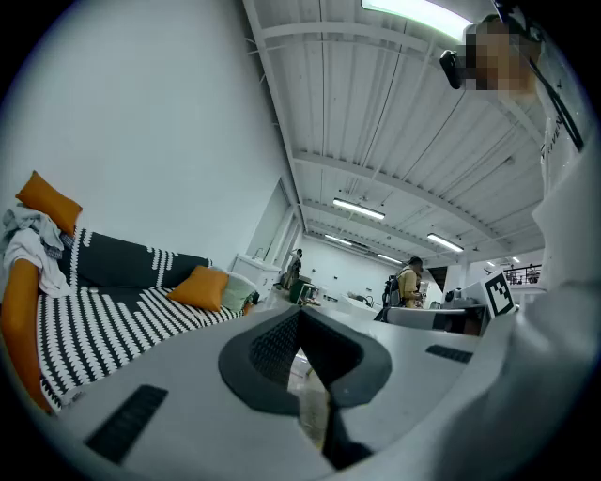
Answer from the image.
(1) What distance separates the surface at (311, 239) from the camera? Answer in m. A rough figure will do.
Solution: 5.1 m
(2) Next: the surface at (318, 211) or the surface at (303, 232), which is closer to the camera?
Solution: the surface at (318, 211)
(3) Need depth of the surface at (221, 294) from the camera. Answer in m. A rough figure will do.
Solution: 1.1 m
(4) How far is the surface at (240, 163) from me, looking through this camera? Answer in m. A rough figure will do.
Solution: 1.5 m
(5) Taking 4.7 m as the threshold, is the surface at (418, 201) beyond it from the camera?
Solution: no
